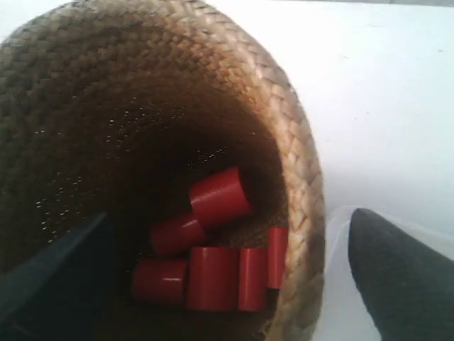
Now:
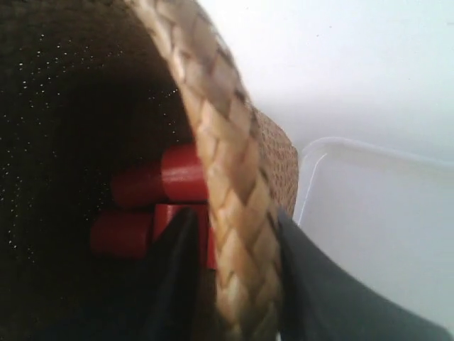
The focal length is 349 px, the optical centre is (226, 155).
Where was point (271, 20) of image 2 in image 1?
[316, 95]
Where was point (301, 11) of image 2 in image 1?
[343, 91]
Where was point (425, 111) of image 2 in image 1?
[452, 192]
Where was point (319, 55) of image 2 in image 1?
[357, 130]
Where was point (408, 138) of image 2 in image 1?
[435, 215]
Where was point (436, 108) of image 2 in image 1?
out of view
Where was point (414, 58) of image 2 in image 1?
[444, 143]
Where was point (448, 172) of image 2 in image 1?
out of view
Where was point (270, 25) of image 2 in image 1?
[315, 99]
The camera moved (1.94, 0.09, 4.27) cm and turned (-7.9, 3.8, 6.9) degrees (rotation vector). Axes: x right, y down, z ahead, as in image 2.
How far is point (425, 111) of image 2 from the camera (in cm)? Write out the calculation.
Same point in image 1: (452, 192)
Lens distortion: small
Corrected for the turn = (452, 192) rotated by (7.9, -3.8, -6.9) degrees = (420, 118)
Disparity in y = 118 - 111 = 7 px, too small to triangulate
Depth ~ 29.7 cm
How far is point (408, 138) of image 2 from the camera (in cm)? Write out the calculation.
Same point in image 1: (435, 215)
Lens distortion: small
Corrected for the turn = (435, 215) rotated by (7.9, -3.8, -6.9) degrees = (406, 142)
Disparity in y = 142 - 138 = 4 px, too small to triangulate
Depth ~ 29.8 cm
